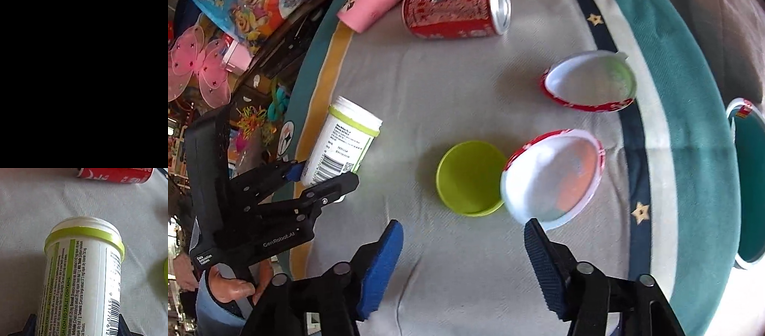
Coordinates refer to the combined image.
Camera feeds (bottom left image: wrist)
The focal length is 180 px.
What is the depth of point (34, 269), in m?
0.14
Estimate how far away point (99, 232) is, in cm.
10.1
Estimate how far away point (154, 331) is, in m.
0.14
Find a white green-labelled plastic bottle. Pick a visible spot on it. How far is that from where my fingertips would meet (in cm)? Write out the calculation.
Where the fingertips would meet: pixel (73, 321), depth ~ 13.1 cm
White green-labelled plastic bottle: pixel (80, 300), depth ~ 8.9 cm
Ahead = object depth - fingertip depth = 8.9 - 13.1 = -4.2 cm
Right of the fingertips ~ 0.3 cm
Down from the fingertips ~ -2.2 cm
Distance = sqrt(ahead**2 + right**2 + down**2) = sqrt((-4.2)**2 + 0.3**2 + (-2.2)**2) = 4.8 cm
